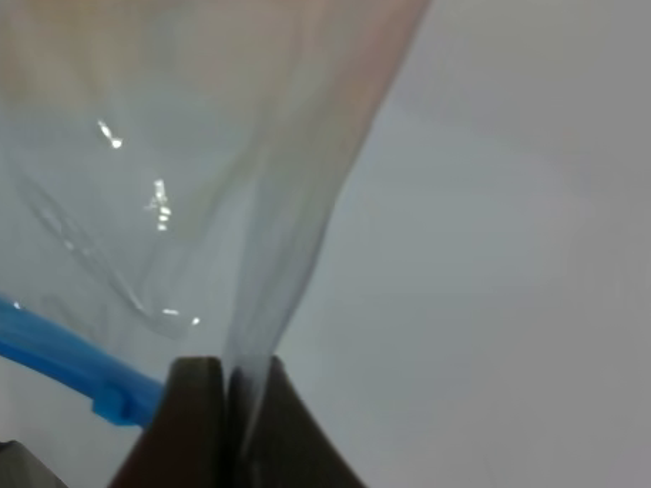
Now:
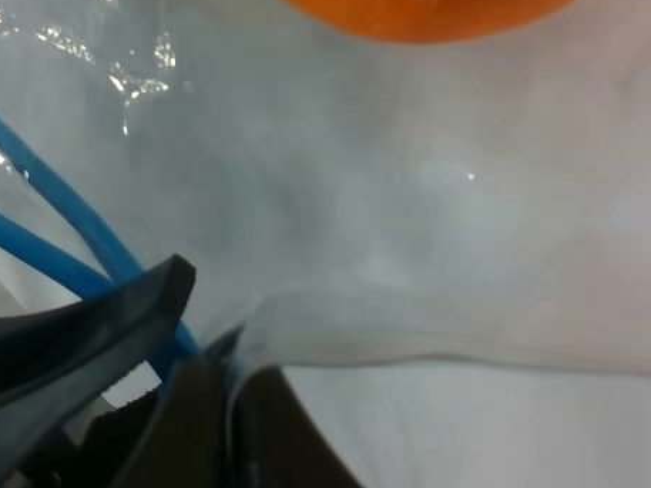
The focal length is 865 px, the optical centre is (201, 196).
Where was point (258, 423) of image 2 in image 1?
on the gripper
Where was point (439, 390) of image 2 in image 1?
hidden
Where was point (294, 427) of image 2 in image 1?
on the gripper
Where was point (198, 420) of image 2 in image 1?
on the gripper
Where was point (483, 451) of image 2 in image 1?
hidden
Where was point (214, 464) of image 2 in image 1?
on the gripper
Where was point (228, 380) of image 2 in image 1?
on the gripper
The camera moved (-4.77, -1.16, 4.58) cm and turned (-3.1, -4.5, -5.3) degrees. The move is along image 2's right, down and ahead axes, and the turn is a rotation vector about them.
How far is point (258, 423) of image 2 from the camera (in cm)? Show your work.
In image 1: it moves with the camera, so can't triangulate
Depth by eye ≈ 9.6 cm
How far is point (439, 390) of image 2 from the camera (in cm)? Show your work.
In image 1: hidden, so can't triangulate
Depth by eye ≈ 25.4 cm
